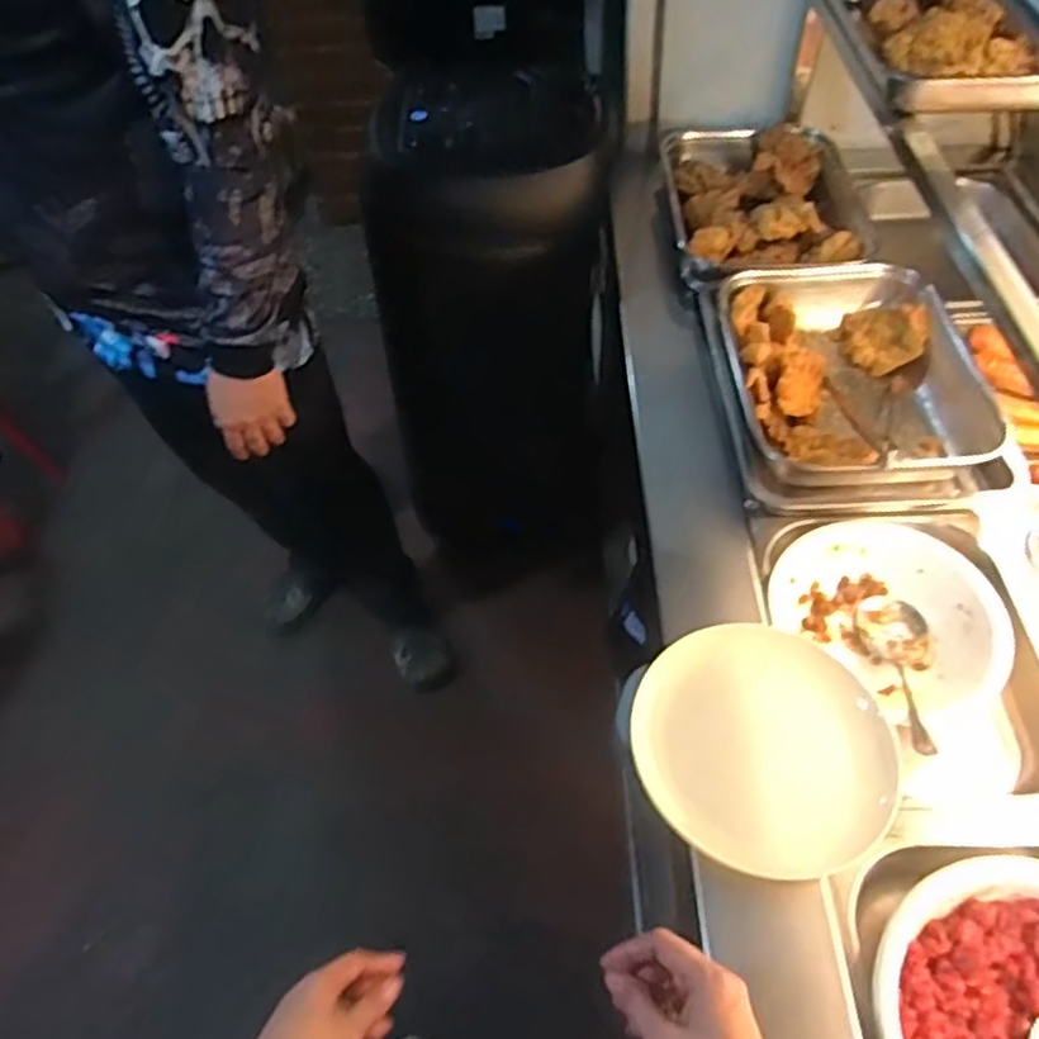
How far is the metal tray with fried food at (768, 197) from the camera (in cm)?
116.2
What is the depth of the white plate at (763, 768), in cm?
69.3
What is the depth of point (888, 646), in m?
0.75
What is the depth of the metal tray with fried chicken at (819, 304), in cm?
96.3
